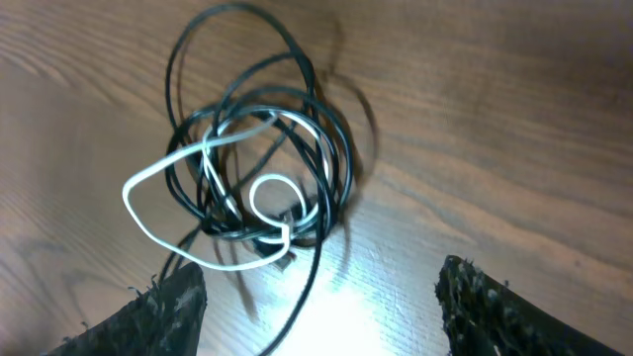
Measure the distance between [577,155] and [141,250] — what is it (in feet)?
1.236

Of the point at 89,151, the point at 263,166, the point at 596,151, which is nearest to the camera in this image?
the point at 596,151

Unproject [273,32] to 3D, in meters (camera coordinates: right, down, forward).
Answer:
(-0.034, -0.124, 0.274)

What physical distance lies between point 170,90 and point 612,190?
357 millimetres

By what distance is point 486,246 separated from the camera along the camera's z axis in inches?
8.49

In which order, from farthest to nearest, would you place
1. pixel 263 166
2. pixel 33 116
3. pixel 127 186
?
1. pixel 33 116
2. pixel 127 186
3. pixel 263 166

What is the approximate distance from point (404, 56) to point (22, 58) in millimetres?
472

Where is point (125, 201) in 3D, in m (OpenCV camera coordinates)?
(-0.200, 0.026, 0.339)

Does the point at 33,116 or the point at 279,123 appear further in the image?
the point at 33,116

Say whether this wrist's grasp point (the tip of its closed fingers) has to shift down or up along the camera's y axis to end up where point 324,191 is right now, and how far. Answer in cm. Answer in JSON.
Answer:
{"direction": "up", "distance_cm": 2.4}

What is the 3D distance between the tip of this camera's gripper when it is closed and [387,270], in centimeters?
15.9

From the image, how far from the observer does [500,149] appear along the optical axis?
0.213 m

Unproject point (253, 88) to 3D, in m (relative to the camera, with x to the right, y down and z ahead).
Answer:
(-0.052, -0.077, 0.281)

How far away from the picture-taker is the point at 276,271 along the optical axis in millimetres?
273

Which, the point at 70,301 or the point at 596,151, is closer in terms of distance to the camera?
the point at 596,151

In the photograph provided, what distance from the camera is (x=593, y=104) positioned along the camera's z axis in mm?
195

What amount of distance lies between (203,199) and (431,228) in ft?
0.658

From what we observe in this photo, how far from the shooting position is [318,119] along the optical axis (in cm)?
25.6

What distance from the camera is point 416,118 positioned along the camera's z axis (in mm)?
232

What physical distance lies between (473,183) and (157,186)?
0.936ft

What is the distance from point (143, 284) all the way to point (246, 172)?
0.169 m

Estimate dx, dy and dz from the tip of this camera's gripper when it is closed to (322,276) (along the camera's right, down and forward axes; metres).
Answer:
(0.008, 0.045, 0.163)

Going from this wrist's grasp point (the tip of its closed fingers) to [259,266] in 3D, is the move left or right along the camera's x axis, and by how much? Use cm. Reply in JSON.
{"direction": "left", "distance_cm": 4.7}

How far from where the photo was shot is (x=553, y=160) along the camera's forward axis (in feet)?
0.663

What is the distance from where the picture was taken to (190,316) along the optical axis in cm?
9.2

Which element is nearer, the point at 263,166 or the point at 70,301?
the point at 263,166

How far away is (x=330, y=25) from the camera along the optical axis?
256 millimetres
